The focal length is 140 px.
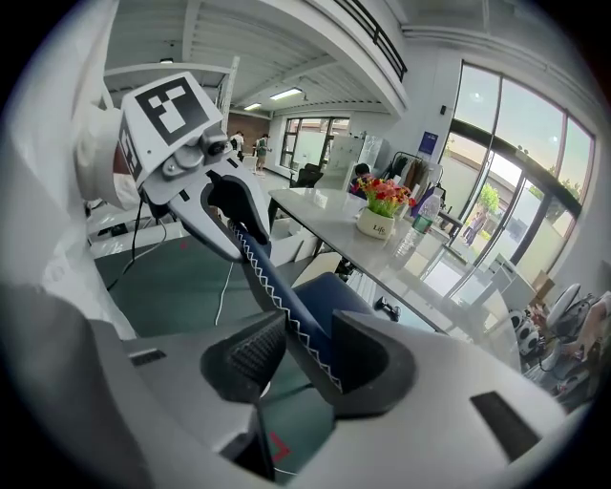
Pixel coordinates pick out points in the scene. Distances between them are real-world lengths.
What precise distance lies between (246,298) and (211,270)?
0.411 m

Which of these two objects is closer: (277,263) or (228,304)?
(228,304)

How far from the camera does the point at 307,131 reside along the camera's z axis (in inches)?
183.69

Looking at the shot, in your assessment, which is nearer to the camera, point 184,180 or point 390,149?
point 184,180

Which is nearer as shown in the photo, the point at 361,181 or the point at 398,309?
the point at 361,181

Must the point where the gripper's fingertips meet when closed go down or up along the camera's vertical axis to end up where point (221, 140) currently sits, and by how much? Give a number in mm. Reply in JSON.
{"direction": "up", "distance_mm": 150}

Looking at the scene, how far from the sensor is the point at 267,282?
124mm

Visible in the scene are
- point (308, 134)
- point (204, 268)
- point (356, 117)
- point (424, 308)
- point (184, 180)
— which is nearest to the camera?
point (184, 180)

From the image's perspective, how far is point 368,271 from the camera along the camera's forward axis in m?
0.316

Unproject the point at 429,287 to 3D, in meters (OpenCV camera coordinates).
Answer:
(0.328, 0.127, 0.305)

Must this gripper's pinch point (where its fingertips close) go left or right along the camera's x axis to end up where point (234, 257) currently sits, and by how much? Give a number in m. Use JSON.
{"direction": "left", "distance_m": 0.065}

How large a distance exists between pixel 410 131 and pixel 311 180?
2.560m

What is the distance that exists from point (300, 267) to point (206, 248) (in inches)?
36.82

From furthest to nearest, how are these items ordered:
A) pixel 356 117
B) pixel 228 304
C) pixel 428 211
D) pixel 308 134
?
pixel 308 134
pixel 356 117
pixel 228 304
pixel 428 211

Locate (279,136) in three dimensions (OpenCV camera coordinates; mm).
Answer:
(-1165, -4585, 5474)

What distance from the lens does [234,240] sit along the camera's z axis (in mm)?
140

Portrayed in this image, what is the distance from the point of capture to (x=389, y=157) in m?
2.830

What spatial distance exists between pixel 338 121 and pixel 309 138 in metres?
1.247

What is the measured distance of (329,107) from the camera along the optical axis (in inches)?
139.88

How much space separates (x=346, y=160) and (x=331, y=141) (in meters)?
1.321

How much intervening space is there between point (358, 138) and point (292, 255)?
3.475 meters

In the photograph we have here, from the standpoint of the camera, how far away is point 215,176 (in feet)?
0.455

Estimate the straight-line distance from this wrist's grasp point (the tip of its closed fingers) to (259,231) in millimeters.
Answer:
104

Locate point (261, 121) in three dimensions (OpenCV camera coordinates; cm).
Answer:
(-200.6, -533.5, 524.6)

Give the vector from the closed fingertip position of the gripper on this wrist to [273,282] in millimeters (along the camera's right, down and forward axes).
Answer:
(-21, -17, 13)

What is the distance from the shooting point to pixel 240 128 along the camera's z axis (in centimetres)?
491.2

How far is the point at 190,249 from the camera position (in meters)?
1.180
